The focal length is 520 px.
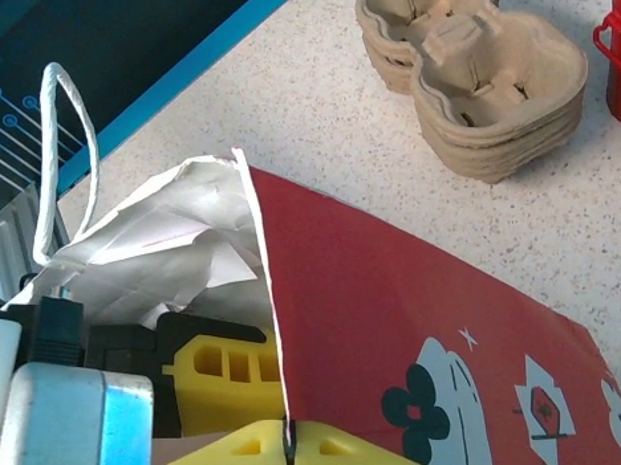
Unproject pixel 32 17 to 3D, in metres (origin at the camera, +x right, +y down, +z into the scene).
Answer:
(-0.336, -0.260, 0.618)

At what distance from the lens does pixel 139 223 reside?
0.132 metres

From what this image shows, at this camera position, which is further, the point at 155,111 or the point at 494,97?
the point at 155,111

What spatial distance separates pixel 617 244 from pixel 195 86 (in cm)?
52.0

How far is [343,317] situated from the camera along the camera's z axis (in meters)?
0.106

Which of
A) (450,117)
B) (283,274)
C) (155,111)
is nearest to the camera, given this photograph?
(283,274)

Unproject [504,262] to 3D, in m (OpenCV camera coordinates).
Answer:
(0.149, 0.024, 0.404)

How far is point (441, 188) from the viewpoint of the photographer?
0.459m

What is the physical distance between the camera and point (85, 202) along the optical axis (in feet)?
2.188

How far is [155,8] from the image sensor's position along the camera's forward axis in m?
0.688

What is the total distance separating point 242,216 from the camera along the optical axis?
0.131m

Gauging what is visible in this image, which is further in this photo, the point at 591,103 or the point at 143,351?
the point at 591,103

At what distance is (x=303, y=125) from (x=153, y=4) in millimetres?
296

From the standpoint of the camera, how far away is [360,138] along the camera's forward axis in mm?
524

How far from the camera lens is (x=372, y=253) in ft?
0.411

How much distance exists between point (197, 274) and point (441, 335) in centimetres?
7.2

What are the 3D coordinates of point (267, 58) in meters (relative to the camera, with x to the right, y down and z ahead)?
(-0.054, -0.214, 0.648)

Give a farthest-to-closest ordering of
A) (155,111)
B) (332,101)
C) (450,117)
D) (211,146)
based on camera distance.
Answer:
(155,111) → (211,146) → (332,101) → (450,117)

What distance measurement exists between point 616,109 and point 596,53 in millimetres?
72

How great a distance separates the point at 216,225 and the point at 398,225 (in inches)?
13.30

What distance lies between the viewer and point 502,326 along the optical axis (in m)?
0.156

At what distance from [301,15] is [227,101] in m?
0.145

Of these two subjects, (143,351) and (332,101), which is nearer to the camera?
(143,351)
